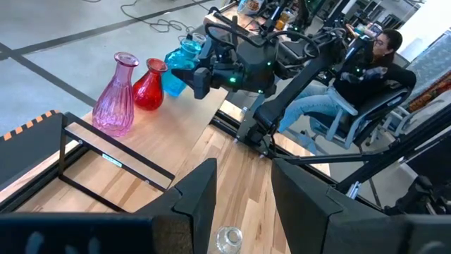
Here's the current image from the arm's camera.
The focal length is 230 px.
the blue vase @ 180,59 left-right offset from the gripper axis - left 0.114 meters
the red vase @ 148,88 offset left or right of the gripper - left 0.173 meters
the pink vase @ 113,108 horizontal side vs hand - left
the pink vase @ 113,108 approach depth from the fingertips - 0.275 meters
Aim at the blue vase @ 180,59 image vertical direction - up
